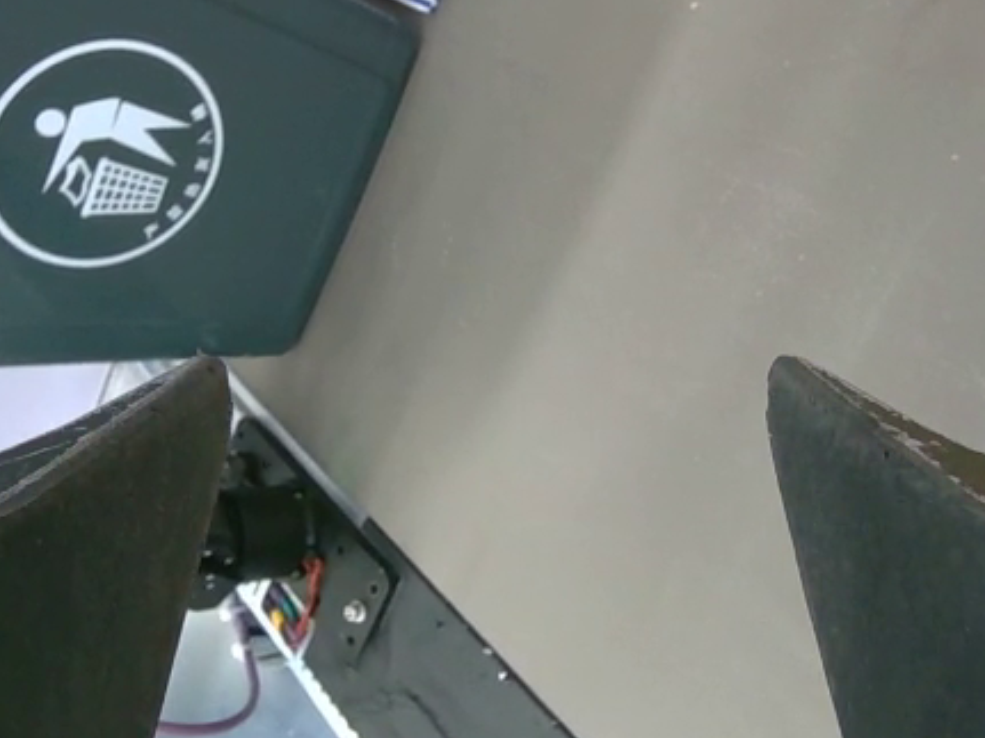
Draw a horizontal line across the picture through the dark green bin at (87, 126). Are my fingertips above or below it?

below

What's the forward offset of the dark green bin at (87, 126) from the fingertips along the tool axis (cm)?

roughly 27.0 cm

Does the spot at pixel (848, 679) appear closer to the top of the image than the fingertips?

no

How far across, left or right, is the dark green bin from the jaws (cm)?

22.1 cm to the left

